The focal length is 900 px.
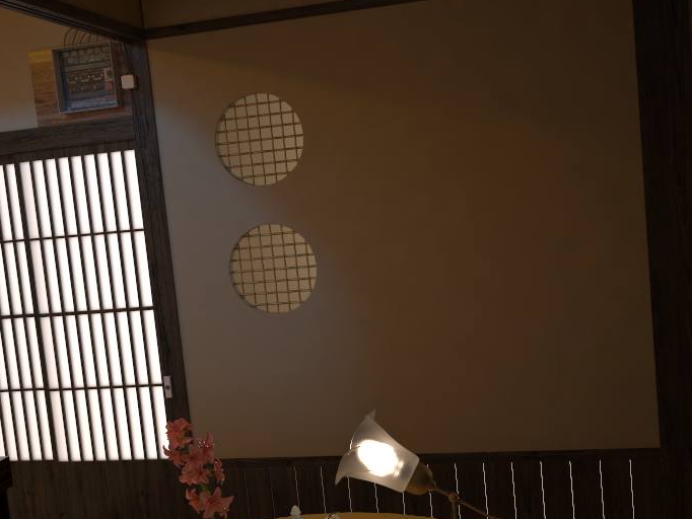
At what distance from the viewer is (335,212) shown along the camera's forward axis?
4064 millimetres

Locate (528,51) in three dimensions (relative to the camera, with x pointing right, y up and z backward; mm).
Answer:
(767, 878, -3816)

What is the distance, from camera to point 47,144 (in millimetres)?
4324

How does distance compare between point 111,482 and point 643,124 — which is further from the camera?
point 111,482

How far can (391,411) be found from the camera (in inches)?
162

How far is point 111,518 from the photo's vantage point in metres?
4.48

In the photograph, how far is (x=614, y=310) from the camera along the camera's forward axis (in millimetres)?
3847

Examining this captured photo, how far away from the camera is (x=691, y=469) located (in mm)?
3726

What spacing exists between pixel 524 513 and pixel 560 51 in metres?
2.02

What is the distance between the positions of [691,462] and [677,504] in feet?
0.88

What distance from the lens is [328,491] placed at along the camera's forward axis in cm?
420

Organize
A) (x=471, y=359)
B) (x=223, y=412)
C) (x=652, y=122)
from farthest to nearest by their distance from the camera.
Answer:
(x=223, y=412) → (x=471, y=359) → (x=652, y=122)

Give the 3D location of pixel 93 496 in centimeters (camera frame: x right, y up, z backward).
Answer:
(-127, -119, -449)

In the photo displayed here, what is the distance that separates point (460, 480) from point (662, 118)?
1.80m

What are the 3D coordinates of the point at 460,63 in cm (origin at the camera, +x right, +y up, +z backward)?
(49, 84, -388)

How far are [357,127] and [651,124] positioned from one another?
1.24m

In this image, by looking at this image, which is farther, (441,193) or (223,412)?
(223,412)

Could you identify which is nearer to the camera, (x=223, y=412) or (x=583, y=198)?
(x=583, y=198)

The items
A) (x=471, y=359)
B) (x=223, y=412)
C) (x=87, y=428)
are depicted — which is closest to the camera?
(x=471, y=359)

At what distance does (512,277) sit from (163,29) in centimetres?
194

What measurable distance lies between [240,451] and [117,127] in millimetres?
1649

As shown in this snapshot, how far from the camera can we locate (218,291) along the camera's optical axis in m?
4.22

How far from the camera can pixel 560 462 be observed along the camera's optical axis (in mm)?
3955
